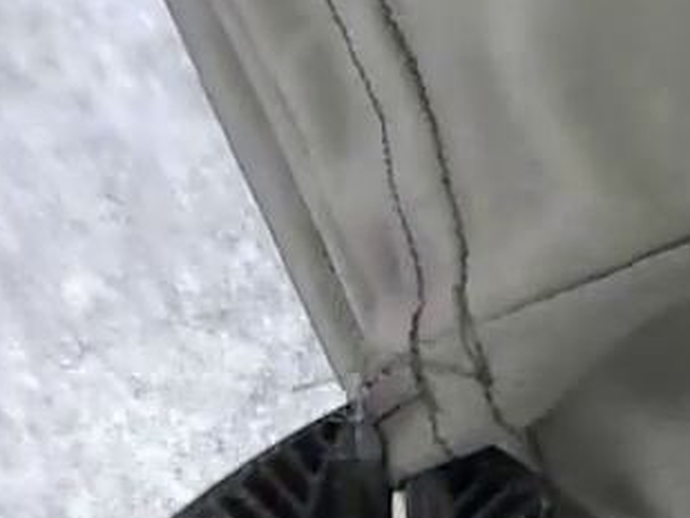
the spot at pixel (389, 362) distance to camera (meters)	0.124
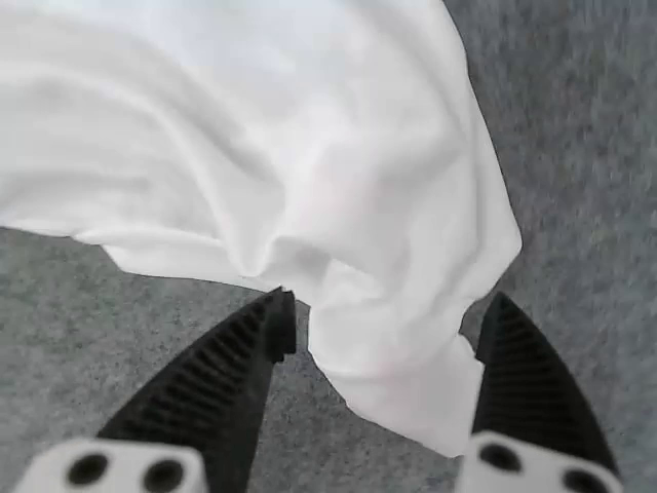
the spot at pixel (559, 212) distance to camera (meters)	0.213
